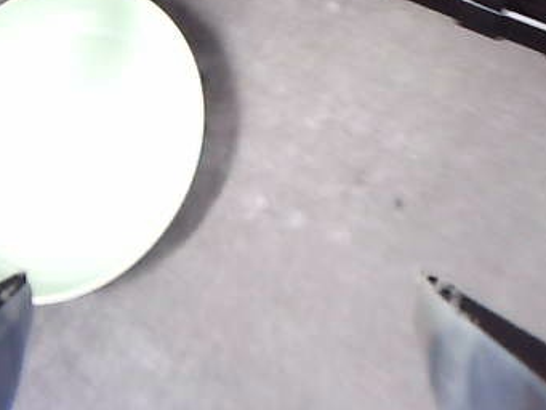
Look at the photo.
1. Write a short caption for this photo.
Gripper above a table beside a dish
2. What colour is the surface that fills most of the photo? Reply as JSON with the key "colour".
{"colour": "grey"}
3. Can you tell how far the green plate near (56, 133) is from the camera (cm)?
45.1 cm.
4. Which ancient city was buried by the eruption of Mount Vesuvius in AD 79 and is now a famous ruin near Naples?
Pompeii
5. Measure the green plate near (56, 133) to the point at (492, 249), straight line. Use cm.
26.8 cm.
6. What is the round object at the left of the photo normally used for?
It is normally used for holding or serving food.
